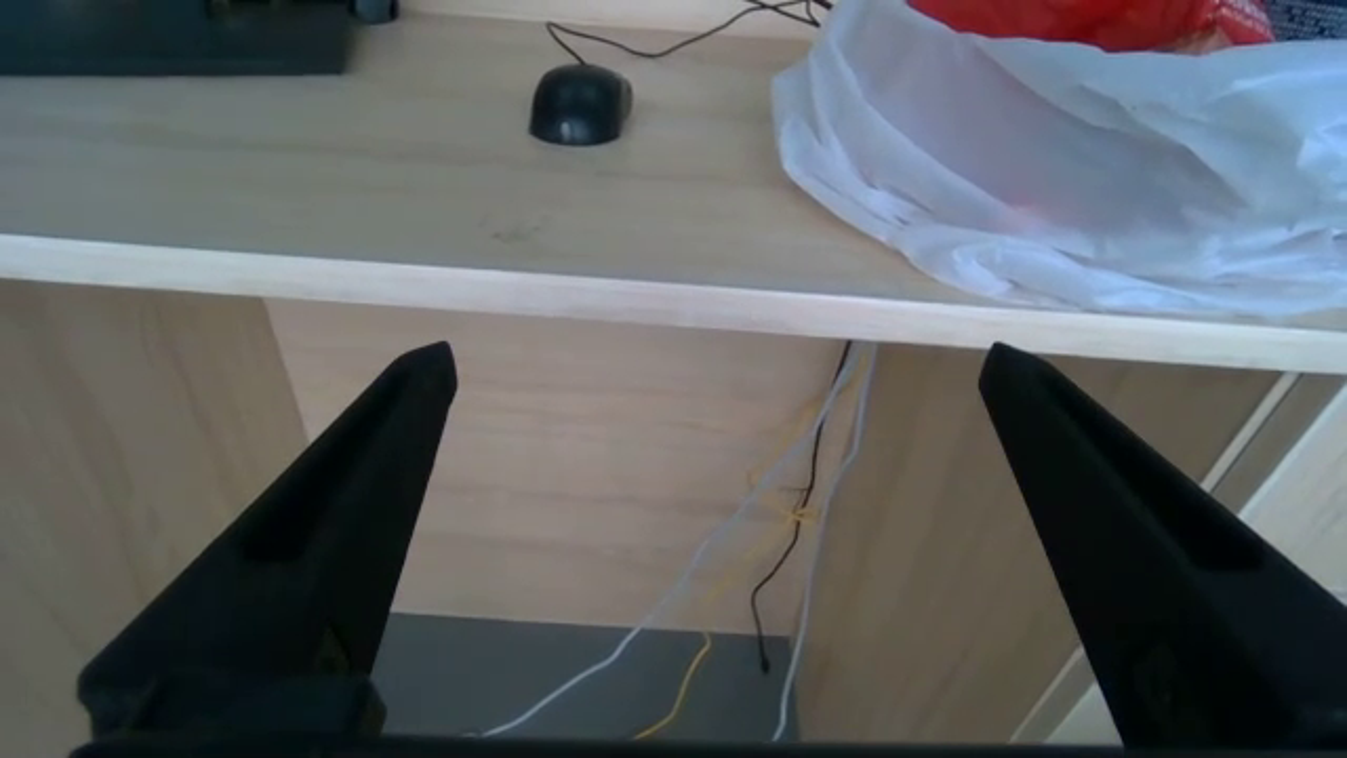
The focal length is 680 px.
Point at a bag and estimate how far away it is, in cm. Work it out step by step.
Location: (1053, 146)
Endpoints: (1048, 305), (1072, 45)
Span in pixels = sqrt((1072 - 1048)^2 + (305 - 45)^2) = 261 px
Actual span: about 9.3 cm
Depth = focal length * actual span / span in pixels = 680 * 9.3 / 261 = 24.2 cm
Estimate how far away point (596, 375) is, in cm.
84.3
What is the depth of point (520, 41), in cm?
56.2
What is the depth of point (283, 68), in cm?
44.5
